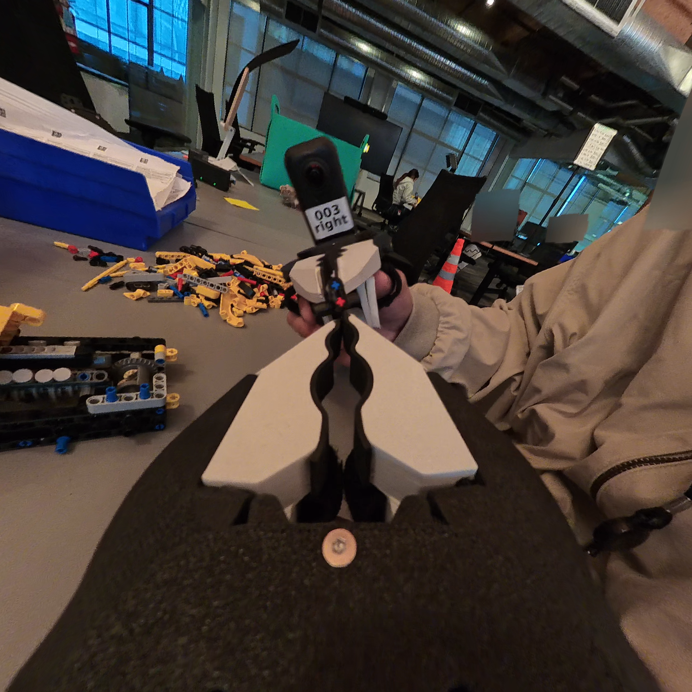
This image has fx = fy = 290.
Need depth of point [465, 418] from the camera. Round it. 8 cm
Compared with point [340, 333], is point [594, 498] farther from the camera? Yes or no? yes
Figure out whether point [514, 74] or point [486, 13] is nearer the camera. point [486, 13]
How much distance separates the camera from point [132, 177]? Round it. 35 cm
Give the depth of point [629, 150] relative to the camera. Round it. 431 cm
